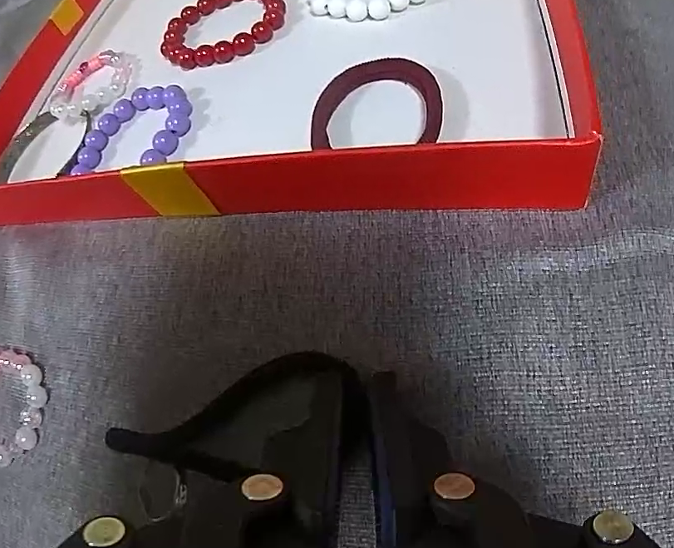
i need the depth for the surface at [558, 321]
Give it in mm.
124 mm
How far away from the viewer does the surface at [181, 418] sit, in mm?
136 mm
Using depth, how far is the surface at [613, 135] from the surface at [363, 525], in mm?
142 mm
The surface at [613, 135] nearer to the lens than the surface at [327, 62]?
Yep
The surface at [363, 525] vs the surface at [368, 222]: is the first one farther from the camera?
Nope
